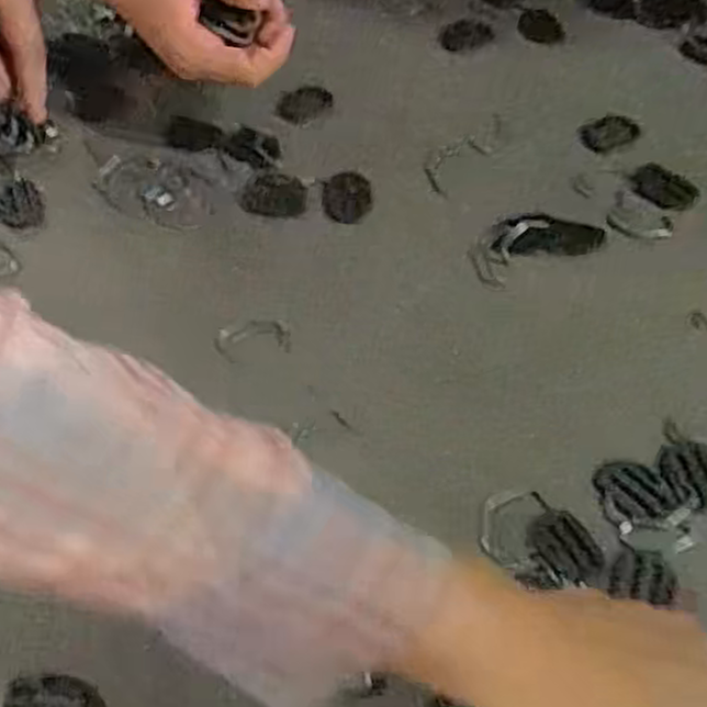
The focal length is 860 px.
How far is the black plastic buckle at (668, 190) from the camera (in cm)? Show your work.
Edge pixels: (632, 172), (694, 204)
True span ≈ 3.9 cm
Span in the image = √((694 - 632)² + (204 - 172)²) = 70 px
Distance from the camera = focal length × true span / span in the image = 860 × 3.9 / 70 = 47.9 cm
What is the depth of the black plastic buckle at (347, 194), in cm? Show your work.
Edge pixels: (347, 170), (347, 225)
True span ≈ 3.0 cm
Span in the image = 225 - 170 = 55 px
Distance from the camera = focal length × true span / span in the image = 860 × 3.0 / 55 = 46.9 cm
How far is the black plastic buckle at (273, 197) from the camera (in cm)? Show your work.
Edge pixels: (239, 194), (307, 194)
True span ≈ 3.8 cm
Span in the image = 307 - 239 = 68 px
Distance from the camera = focal length × true span / span in the image = 860 × 3.8 / 68 = 48.1 cm
